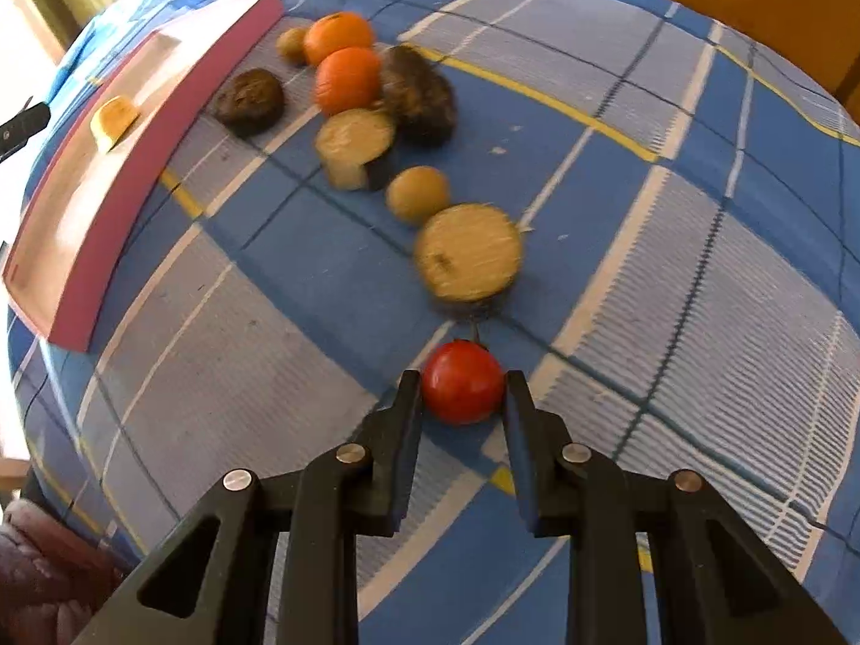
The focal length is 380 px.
Hey, how wide's the red tomato in centimetres? -> ~2.5 centimeters
Give me the depth of the red tomato. Use centimetres. -> ~10.7 centimeters
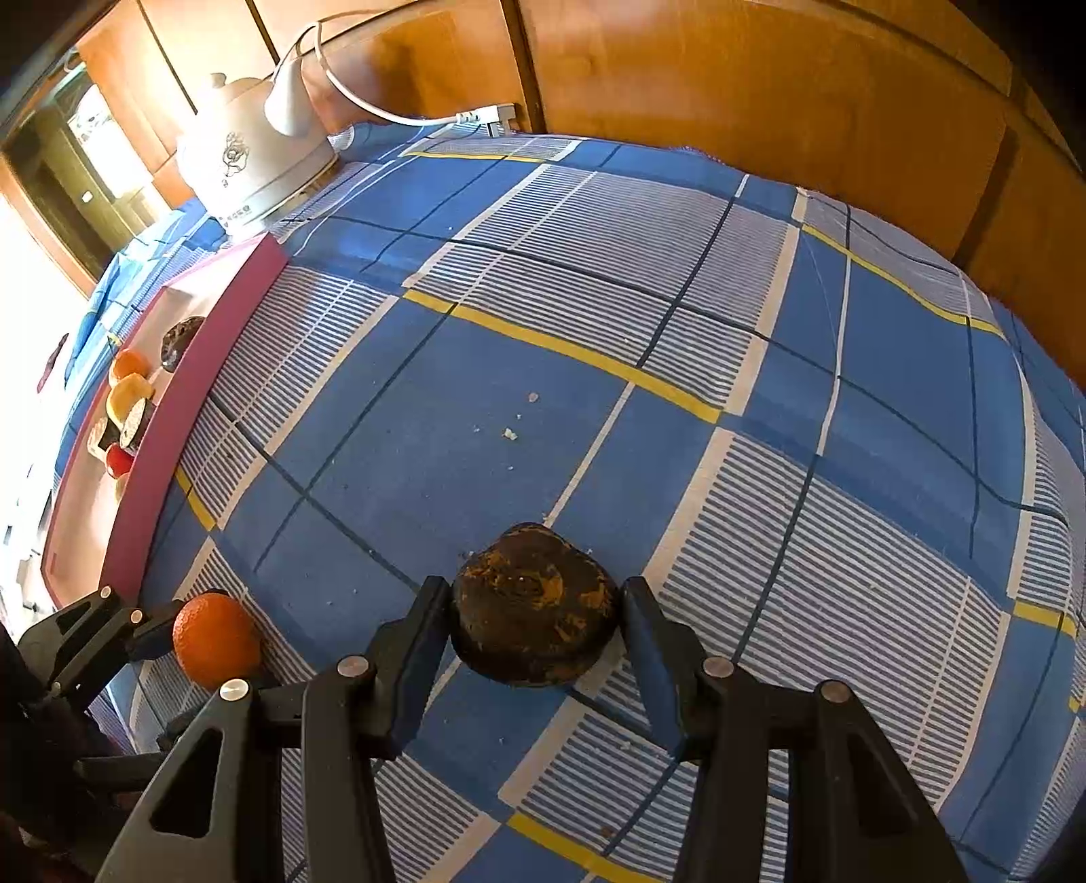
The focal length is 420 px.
Hey, how wide's the dark fruit in centimetres? -> ~4.6 centimeters
Give me the depth of the orange. Use centimetres. -> ~11.2 centimeters
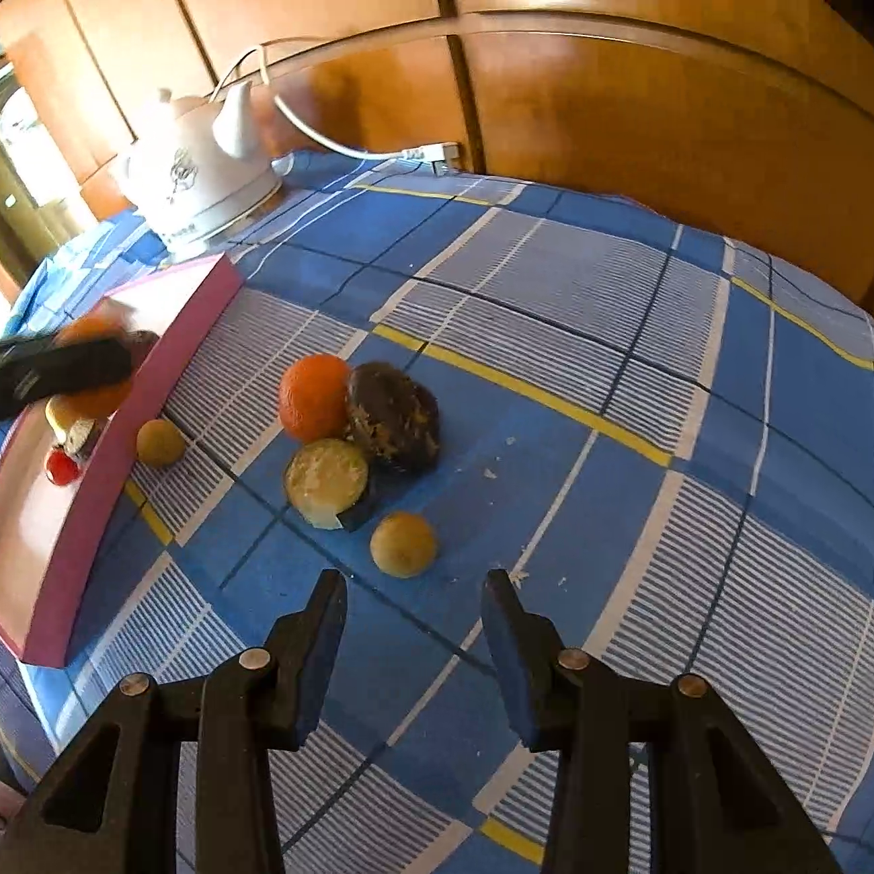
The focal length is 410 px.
Give me the depth of the white kettle. Use centimetres. -> ~27.4 centimeters
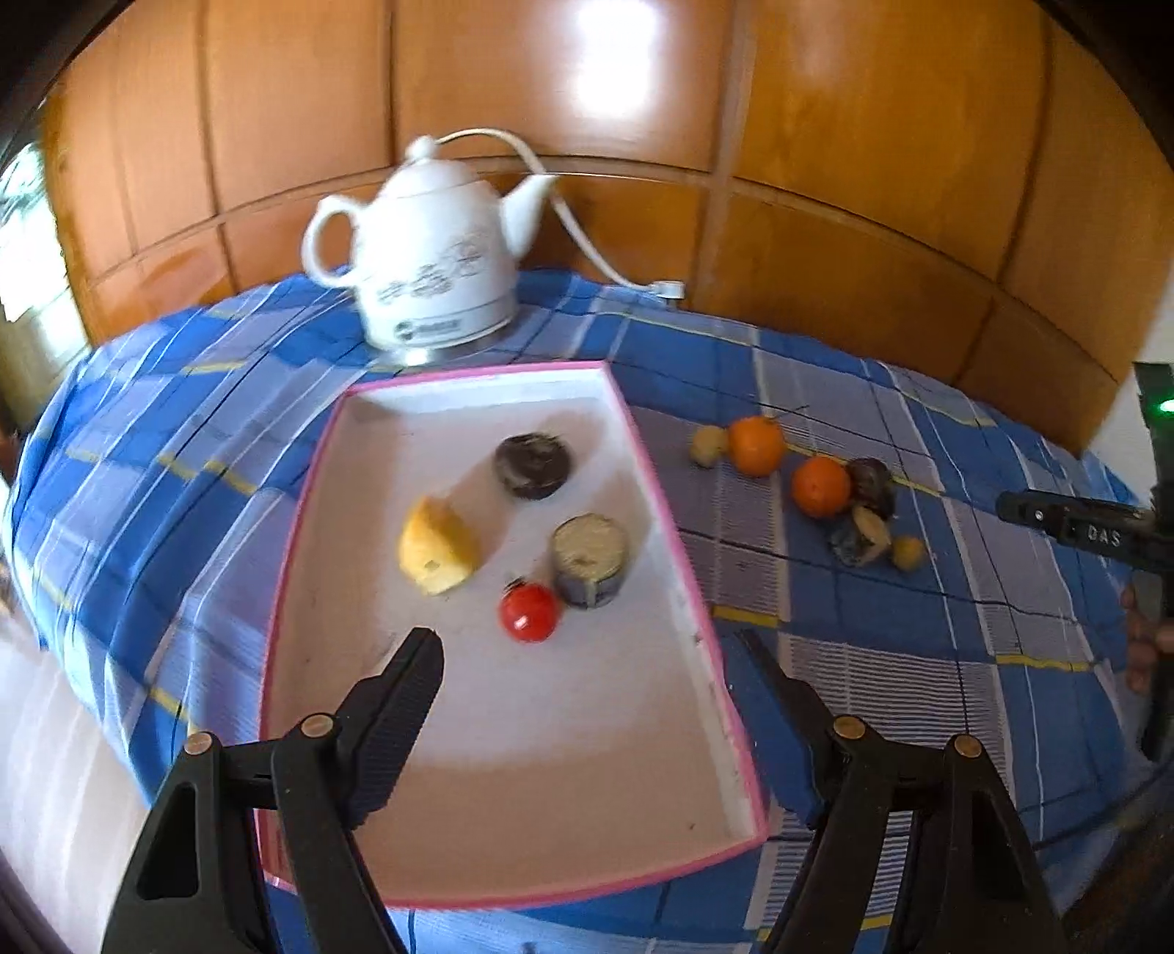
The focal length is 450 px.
Give me the depth of the white electric kettle. Use centimetres. -> ~29.8 centimeters
